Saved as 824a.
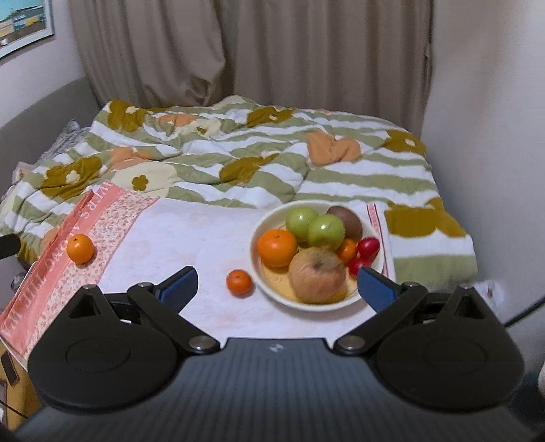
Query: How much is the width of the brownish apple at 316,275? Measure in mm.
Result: 72 mm
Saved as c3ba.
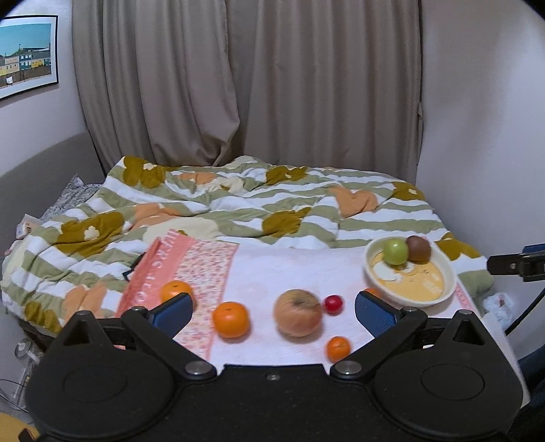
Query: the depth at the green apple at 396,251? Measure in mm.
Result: 453 mm
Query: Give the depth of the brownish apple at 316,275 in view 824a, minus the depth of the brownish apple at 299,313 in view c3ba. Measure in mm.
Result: -45 mm
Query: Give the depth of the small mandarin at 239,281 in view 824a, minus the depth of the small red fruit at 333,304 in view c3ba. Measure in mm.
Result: -57 mm
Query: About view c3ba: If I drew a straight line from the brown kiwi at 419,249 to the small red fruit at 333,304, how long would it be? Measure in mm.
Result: 234 mm
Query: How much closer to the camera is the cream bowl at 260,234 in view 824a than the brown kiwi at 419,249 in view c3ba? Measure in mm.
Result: 70 mm
